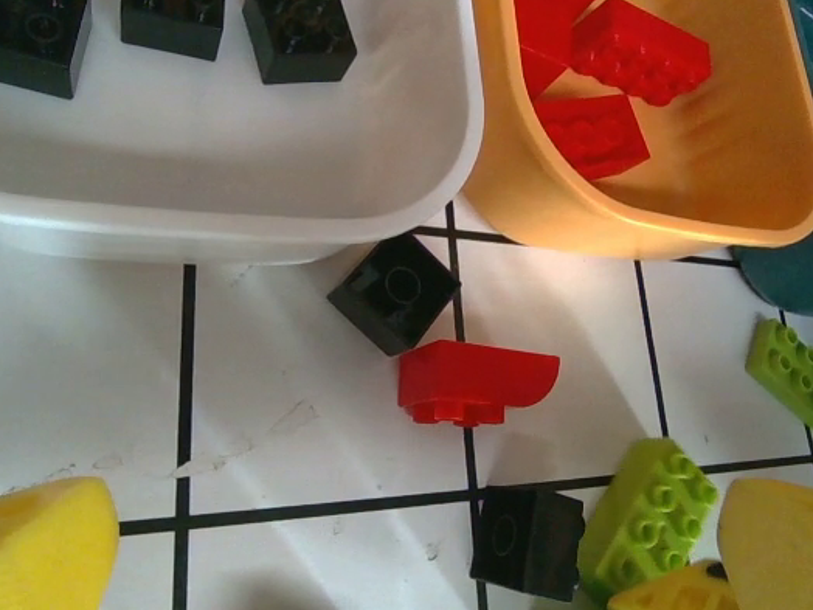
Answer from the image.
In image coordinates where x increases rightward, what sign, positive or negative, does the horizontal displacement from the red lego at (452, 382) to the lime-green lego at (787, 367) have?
positive
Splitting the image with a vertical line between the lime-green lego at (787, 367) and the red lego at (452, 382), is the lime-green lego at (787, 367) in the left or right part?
right
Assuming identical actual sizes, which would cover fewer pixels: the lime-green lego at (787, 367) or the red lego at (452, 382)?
the lime-green lego
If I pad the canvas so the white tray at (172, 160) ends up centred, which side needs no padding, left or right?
right
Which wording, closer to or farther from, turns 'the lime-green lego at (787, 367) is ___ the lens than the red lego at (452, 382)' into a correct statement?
farther from
